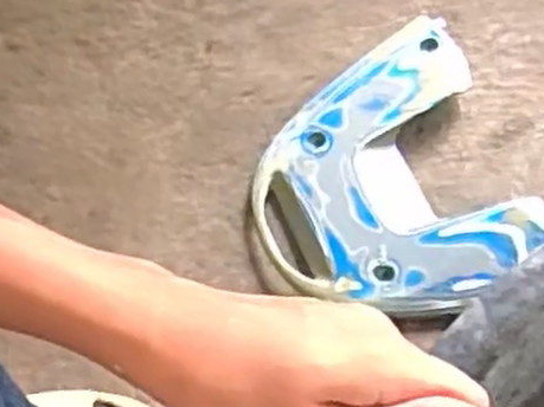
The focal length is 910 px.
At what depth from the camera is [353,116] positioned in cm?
61.0

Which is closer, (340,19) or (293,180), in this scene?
(293,180)

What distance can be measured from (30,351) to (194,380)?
0.915 ft

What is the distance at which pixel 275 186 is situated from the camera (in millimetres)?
603

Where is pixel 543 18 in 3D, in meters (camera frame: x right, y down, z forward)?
(0.195, -0.134, 0.666)

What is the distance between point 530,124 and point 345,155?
13.5 centimetres

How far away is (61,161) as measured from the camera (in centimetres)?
62.7

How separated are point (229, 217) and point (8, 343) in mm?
164

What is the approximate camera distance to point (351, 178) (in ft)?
1.942

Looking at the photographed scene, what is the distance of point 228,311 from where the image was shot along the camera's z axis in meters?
0.341

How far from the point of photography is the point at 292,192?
59.9 cm

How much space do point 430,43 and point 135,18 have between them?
21.2 centimetres

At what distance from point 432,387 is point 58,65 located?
1.367 feet

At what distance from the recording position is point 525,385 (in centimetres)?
44.3

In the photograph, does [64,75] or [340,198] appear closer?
[340,198]

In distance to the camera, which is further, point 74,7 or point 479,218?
point 74,7

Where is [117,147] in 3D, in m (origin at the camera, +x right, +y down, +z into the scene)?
(-0.107, -0.039, 0.629)

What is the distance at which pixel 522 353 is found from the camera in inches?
16.31

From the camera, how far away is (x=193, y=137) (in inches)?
24.80

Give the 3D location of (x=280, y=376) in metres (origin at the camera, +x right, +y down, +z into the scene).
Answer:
(0.003, 0.062, 0.327)

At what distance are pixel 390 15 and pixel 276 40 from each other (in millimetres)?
85
